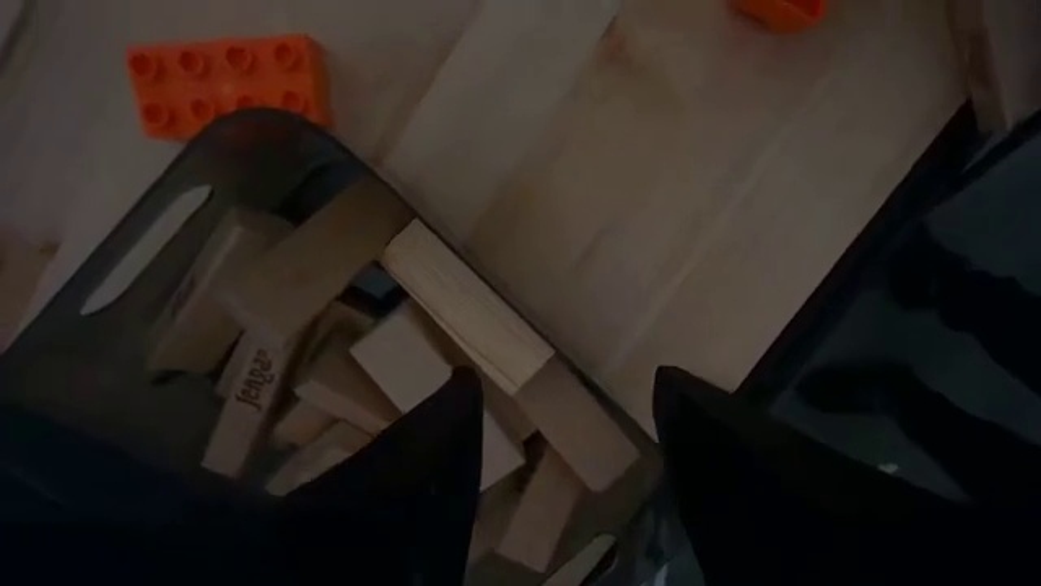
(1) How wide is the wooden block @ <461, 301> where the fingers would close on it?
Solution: Just about 2.1 centimeters.
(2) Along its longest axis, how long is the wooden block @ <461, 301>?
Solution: 6.9 centimeters.
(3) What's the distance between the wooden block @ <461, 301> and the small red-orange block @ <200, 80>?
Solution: They're about 12.6 centimeters apart.
